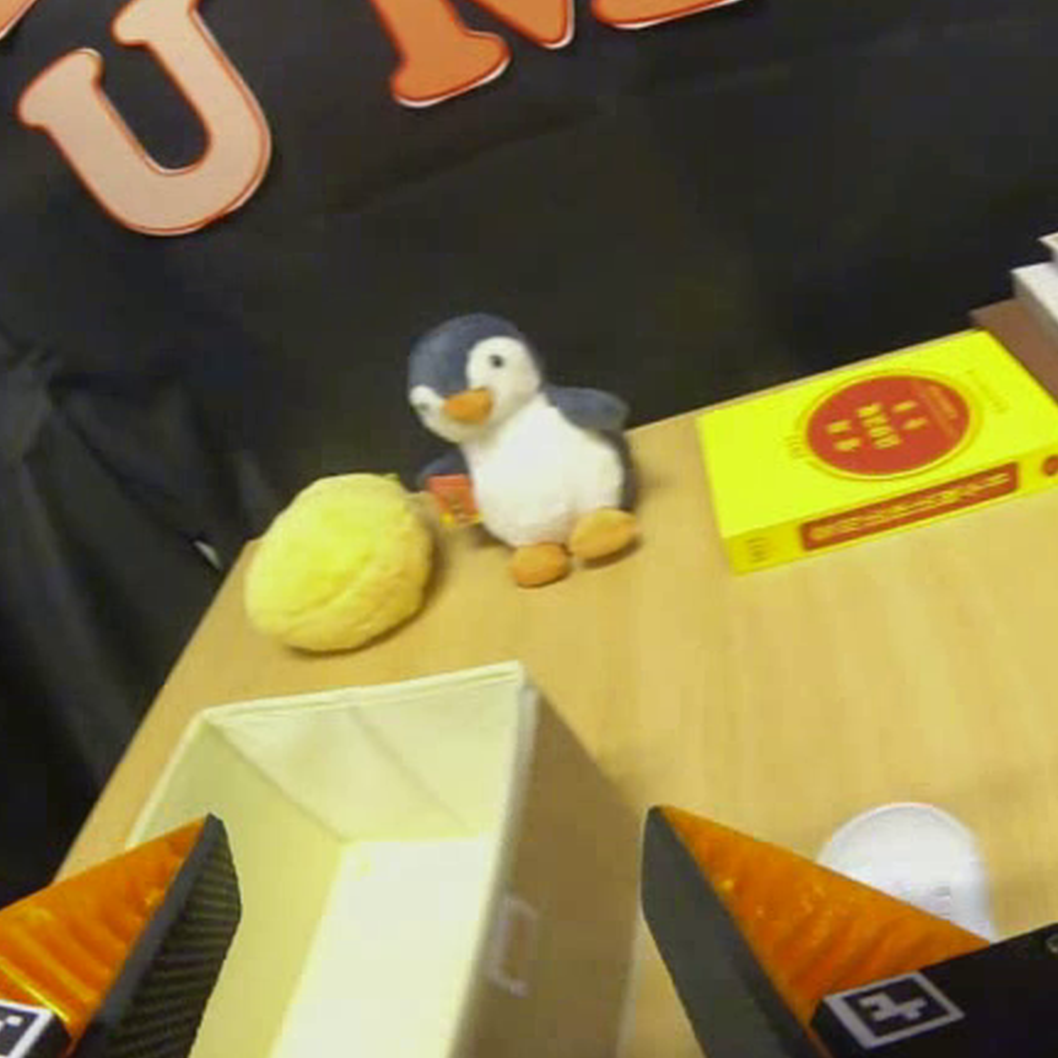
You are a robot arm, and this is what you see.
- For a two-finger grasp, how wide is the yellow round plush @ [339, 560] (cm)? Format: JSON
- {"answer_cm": 15.7}
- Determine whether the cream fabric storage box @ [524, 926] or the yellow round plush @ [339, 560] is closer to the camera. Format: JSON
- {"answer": "cream fabric storage box"}
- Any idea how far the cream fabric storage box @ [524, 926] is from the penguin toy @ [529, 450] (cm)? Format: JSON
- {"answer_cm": 41.7}
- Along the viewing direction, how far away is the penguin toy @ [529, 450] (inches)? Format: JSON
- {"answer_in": 23.5}
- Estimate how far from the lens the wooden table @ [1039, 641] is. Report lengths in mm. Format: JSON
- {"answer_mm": 345}
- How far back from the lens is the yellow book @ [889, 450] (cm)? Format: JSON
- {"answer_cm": 49.5}
